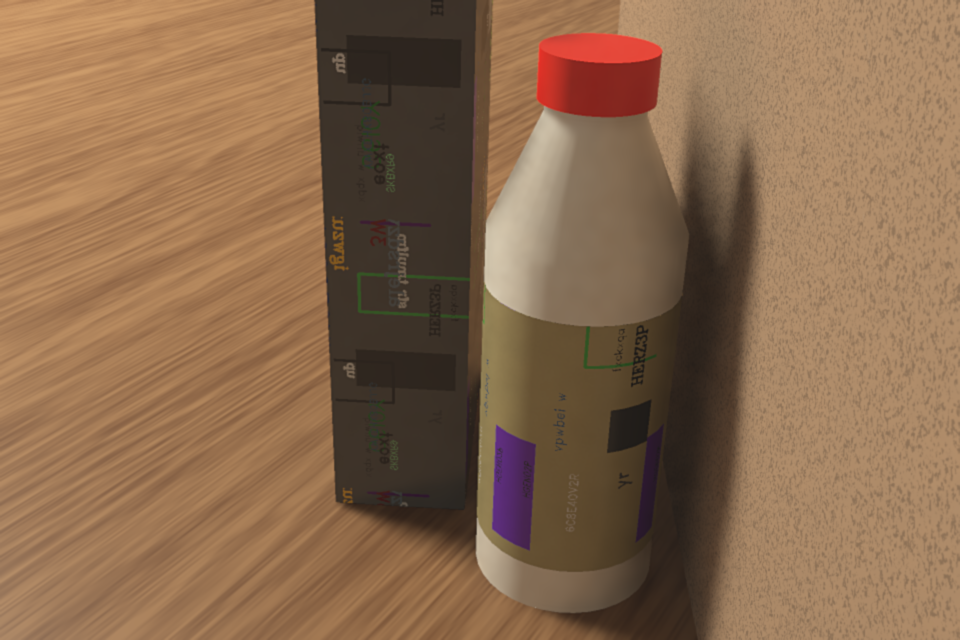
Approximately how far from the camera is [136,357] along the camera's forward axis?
17.44 inches

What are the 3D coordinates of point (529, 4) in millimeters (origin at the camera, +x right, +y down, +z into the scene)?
(48, -305, 1072)

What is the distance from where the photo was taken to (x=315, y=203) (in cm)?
59.6

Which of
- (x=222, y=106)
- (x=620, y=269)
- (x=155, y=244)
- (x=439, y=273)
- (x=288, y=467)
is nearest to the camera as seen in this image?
(x=620, y=269)

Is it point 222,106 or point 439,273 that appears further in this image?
point 222,106

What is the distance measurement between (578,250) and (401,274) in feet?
0.232

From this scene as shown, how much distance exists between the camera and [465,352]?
0.332 m

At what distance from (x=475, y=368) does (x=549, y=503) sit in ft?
0.298

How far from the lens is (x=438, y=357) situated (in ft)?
1.094

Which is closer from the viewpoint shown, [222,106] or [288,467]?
[288,467]

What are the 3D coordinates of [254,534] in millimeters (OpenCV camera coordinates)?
(-70, 67, 346)

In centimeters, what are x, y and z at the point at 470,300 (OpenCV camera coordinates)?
(-0.3, -0.6, 33.0)

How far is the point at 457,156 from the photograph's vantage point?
304mm

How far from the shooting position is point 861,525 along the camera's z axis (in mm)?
176

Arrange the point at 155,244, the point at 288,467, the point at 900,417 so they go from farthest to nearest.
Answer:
1. the point at 155,244
2. the point at 288,467
3. the point at 900,417

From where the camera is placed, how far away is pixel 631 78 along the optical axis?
0.260 metres

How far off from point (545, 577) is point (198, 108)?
52.3 cm

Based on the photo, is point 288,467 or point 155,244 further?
point 155,244

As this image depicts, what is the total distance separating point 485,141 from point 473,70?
0.079 metres

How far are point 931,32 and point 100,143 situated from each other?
0.601 meters

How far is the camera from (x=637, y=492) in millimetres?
306

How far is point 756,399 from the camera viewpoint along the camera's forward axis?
9.88 inches

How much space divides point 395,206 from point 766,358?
0.387 ft
